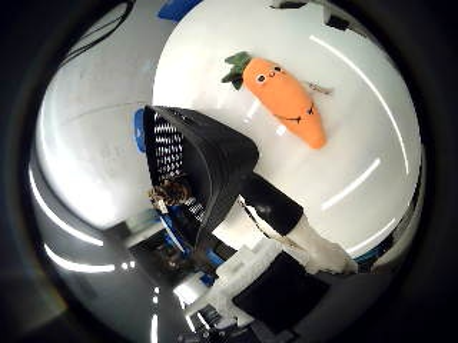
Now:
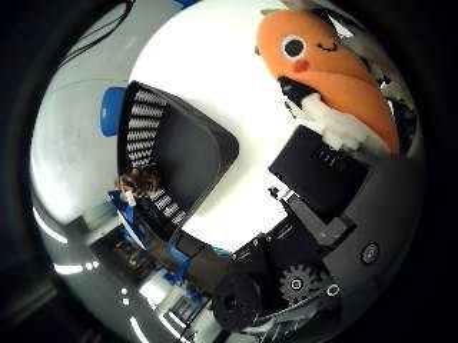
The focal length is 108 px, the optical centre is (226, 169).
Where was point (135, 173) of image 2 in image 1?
[166, 184]
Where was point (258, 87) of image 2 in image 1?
hidden
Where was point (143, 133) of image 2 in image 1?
[170, 148]
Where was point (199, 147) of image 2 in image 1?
hidden
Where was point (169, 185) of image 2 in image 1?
[202, 193]
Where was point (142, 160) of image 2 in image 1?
[173, 172]
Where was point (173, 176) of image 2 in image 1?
[202, 185]
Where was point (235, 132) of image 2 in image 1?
[251, 135]
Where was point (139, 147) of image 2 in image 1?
[169, 161]
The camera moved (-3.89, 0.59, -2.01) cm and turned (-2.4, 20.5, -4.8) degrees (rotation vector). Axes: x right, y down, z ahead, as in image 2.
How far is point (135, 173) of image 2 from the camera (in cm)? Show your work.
Match in image 1: (166, 184)
Lens distortion: too large to triangulate
Depth by eye ≈ 27.8 cm
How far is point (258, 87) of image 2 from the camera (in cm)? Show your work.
Match in image 1: hidden, so can't triangulate
Depth by eye ≈ 17.8 cm
